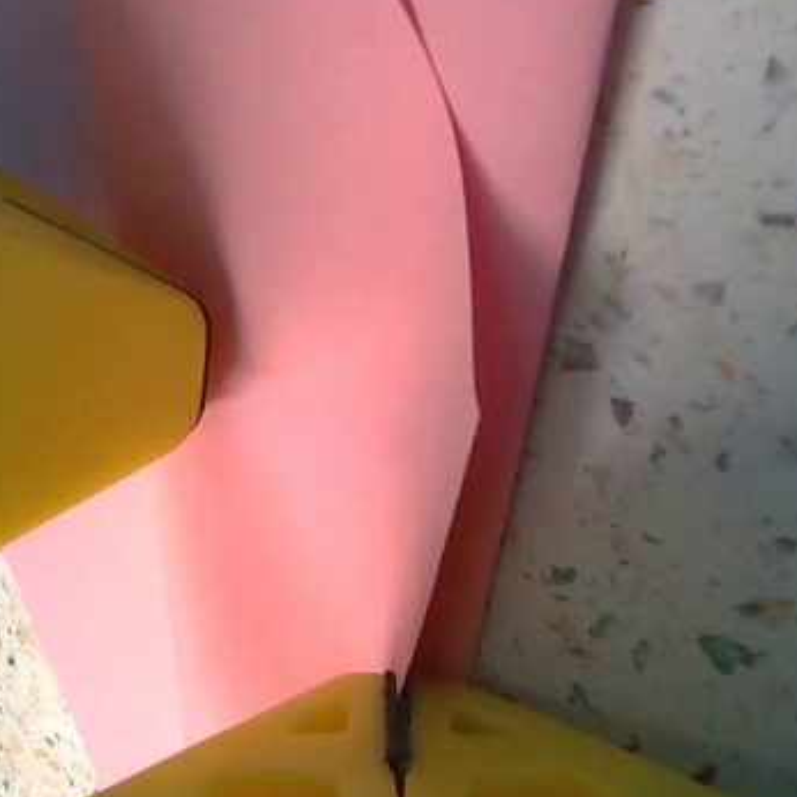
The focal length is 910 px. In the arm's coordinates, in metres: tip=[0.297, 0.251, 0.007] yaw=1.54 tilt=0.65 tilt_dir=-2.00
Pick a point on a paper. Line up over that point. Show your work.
Paper: at (293, 51)
Going straight down, the gripper lands at: (416, 715)
Gap right in the image ≈ -0.009 m
Gap up in the image ≈ 0.066 m
Image right, in the arm's axes = (cos(yaw), sin(yaw)) = (cos(1.54), sin(1.54)) = (0.031, 1.000)
Image up, in the arm's axes = (-sin(yaw), cos(yaw)) = (-1.000, 0.031)
Move = gap right · image right + gap up · image up = -0.009 · (0.031, 1.000) + 0.066 · (-1.000, 0.031) = (-0.066, -0.007) m
Goal = tip + move = (0.297, 0.251) + (-0.066, -0.007) = (0.231, 0.244) m
Length of the move = √((-0.066)² + (-0.007)²) = 0.066 m
Lined up before the move (within 0.02 m)? 0.066 ≥ 0.02, so no
